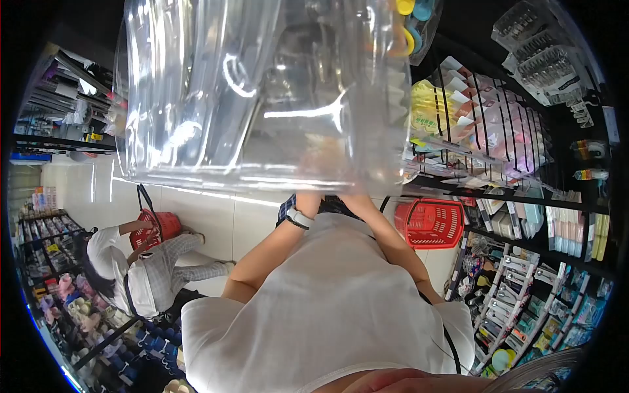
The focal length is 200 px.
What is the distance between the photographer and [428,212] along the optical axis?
1487mm

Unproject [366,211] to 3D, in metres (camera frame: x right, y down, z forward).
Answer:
(0.102, 0.035, 0.416)

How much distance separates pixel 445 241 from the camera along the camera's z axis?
125.2cm

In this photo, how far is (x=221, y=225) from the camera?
1.510 meters

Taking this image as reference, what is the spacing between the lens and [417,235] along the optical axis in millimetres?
1325

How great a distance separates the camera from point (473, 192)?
3.646 ft

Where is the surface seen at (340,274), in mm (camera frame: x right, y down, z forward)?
(32, 111, 267)

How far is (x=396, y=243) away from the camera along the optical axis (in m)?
0.405

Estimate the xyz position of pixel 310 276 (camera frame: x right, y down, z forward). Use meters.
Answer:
(-0.009, 0.112, 0.262)

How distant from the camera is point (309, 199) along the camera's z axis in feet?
1.210

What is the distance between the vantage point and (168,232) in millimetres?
1200

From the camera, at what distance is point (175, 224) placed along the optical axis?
4.302 feet
